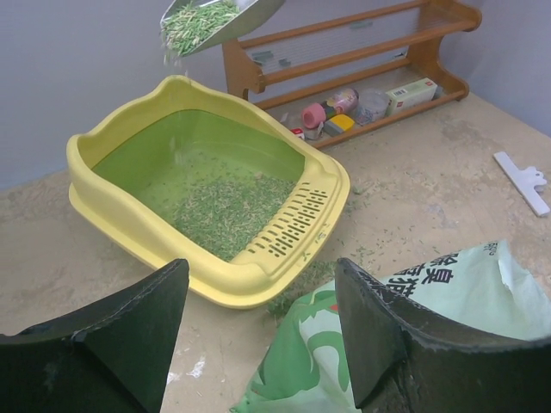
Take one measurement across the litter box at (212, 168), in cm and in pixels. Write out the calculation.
Physical span ≈ 26.7 cm
Edge pixels: (147, 264), (255, 107)
Span in pixels = √((255 − 147)² + (264 − 107)²) = 191 px
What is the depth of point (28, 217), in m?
0.550
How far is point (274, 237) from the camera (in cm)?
41.1
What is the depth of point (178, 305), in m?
0.130
